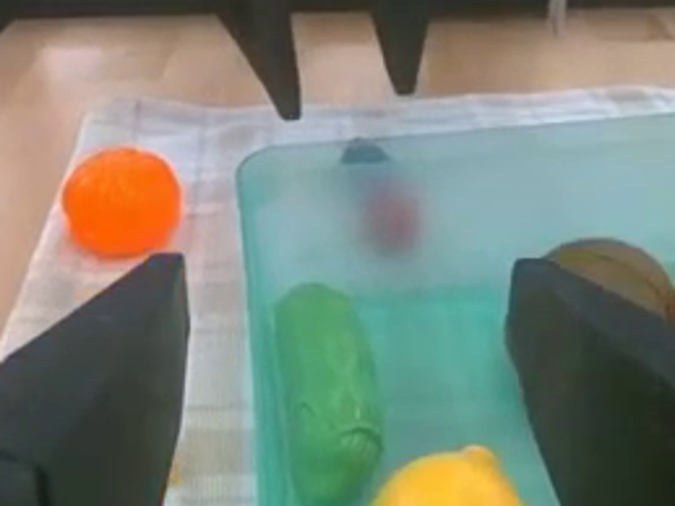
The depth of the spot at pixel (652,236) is 355 mm.
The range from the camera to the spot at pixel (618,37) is 559 mm.
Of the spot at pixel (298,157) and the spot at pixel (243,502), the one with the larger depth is the spot at pixel (298,157).
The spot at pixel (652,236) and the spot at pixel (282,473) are 183 mm apart.
